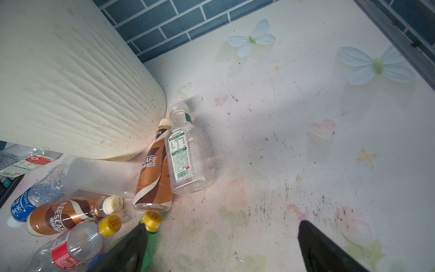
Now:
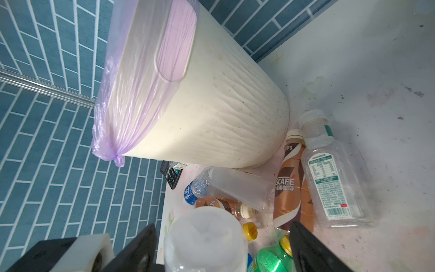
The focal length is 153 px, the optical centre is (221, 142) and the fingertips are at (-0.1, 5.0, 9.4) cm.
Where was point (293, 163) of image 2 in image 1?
[159, 145]
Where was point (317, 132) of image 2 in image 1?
[179, 117]
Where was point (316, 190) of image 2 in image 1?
[171, 161]
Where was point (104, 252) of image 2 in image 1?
out of view
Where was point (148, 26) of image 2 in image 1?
out of view
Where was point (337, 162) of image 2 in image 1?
[187, 137]
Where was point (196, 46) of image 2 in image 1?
out of view
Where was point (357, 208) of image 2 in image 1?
[196, 168]
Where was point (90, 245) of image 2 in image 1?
out of view
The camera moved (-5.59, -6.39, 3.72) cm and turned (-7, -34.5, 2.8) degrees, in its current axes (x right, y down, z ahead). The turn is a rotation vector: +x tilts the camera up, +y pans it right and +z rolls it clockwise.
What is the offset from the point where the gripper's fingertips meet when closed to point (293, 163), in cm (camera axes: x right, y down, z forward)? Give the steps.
Match in image 1: (159, 145)
Lens distortion: small
Corrected for the turn = (159, 145) rotated by (7, 34.5, -2.8) degrees = (255, 127)
Shift in x = 255 - 293 = -38 px
Pixels from centre = 255 - 221 = 34 px
Depth = (focal length * move right - pixels from centre * move ahead) / shift = (153 * (-5.59) - 34 * 3.72) / (-38) = (-855.27 - 126.48) / (-38) = -981.75 / (-38) = 25.8 cm
Right of the camera = (x - centre x) * depth / focal length = (293 - 221) * 25.8 / 153 = 12.1 cm
Down from the camera = (y - centre y) * depth / focal length = (163 - 142) * 25.8 / 153 = 3.5 cm
Offset = (right, down, depth) - fingertips = (12.1, 3.5, 25.8) - (-0.1, 5.0, 9.4) = (12.2, -1.5, 16.4) cm
Would closing now pinch that exact spot? no
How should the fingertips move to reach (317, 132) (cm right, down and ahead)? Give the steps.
Match in image 1: (179, 117)
Lens distortion: small
Corrected for the turn = (179, 117) rotated by (7, 34.5, -2.8) degrees = (273, 96)
Shift in x = 273 - 317 = -44 px
Pixels from centre = 273 - 221 = 52 px
Depth = (focal length * move right - pixels from centre * move ahead) / shift = (153 * (-5.59) - 52 * 3.72) / (-44) = (-855.27 - 193.44) / (-44) = -1048.71 / (-44) = 23.8 cm
Right of the camera = (x - centre x) * depth / focal length = (317 - 221) * 23.8 / 153 = 14.9 cm
Down from the camera = (y - centre y) * depth / focal length = (132 - 142) * 23.8 / 153 = -1.6 cm
Offset = (right, down, depth) - fingertips = (14.9, -1.6, 23.8) - (-0.1, 5.0, 9.4) = (15.0, -6.6, 14.4) cm
Would closing now pinch that exact spot? no
